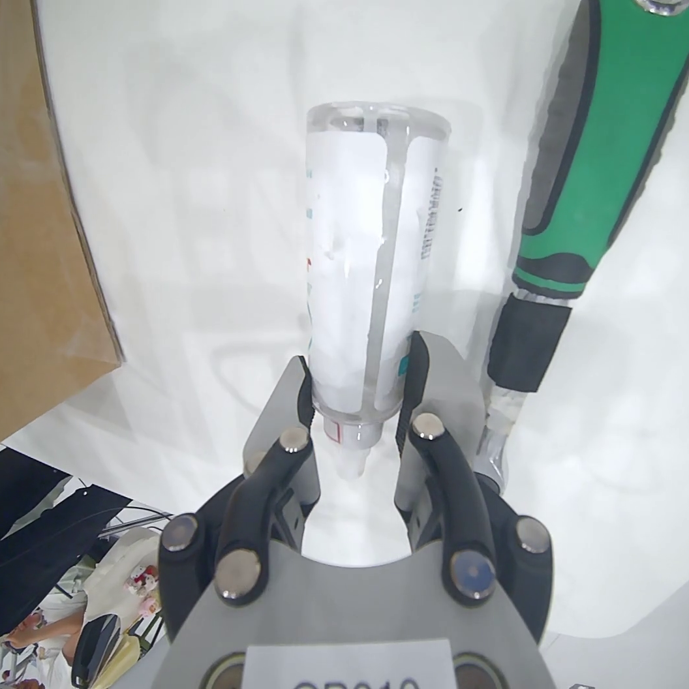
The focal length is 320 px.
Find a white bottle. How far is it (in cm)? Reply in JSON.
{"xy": [374, 158], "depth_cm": 7.2}
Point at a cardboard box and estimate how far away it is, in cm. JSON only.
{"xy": [38, 336], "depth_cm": 15.6}
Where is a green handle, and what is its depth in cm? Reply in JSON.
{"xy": [627, 65], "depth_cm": 5.9}
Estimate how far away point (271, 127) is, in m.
0.112
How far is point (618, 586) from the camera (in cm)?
17.5
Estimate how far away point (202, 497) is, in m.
0.280
